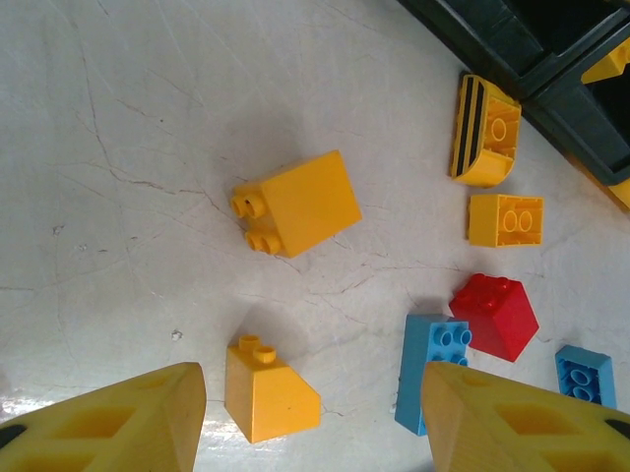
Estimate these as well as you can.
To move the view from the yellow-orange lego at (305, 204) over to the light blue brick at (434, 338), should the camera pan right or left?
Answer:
right
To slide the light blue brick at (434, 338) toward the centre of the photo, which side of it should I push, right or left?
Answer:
right
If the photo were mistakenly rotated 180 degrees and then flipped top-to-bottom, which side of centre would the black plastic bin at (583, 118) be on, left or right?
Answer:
left
